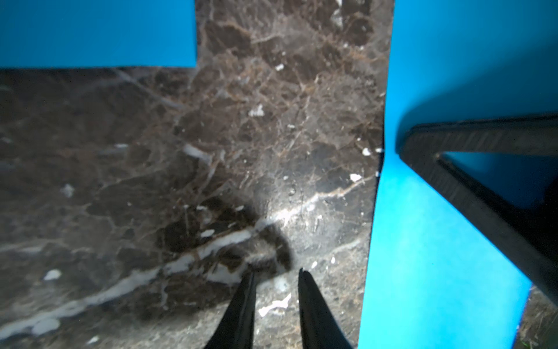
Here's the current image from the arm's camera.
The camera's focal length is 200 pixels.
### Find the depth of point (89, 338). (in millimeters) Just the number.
80

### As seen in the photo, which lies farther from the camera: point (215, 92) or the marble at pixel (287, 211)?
marble at pixel (287, 211)

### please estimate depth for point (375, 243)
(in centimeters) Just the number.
11.7

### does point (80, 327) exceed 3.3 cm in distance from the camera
yep

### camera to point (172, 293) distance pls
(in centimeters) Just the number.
8.7

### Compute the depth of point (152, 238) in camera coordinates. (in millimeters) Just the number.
79

